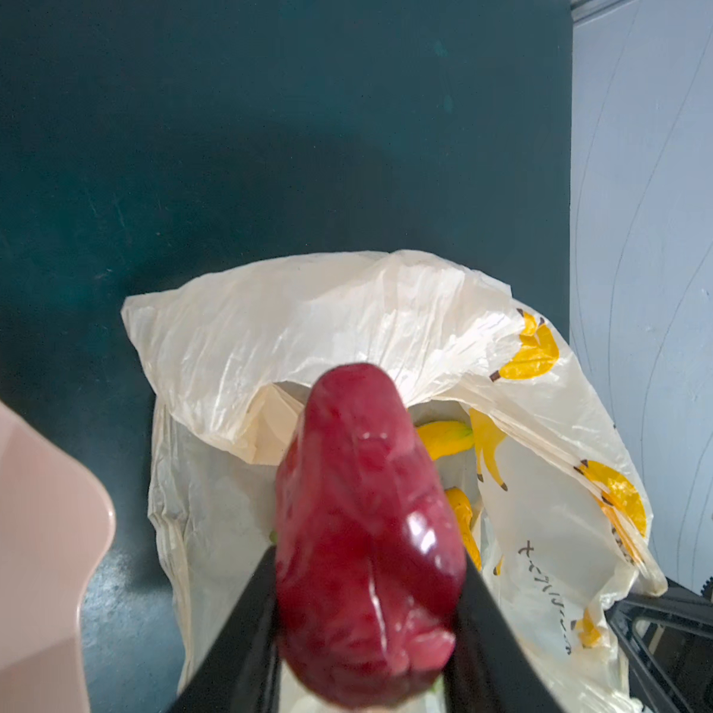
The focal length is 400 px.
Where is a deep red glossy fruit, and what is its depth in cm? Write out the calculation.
Pixel: (369, 545)
Edge pixels: (277, 535), (460, 535)
Size in pixels = 460 - 277 = 183 px
Physical size ≈ 3.9 cm
Depth = focal length · physical size / size in pixels = 400 · 3.9 / 183 = 8.5 cm
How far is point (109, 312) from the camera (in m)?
0.205
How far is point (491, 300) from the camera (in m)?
0.210
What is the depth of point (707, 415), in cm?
56.0
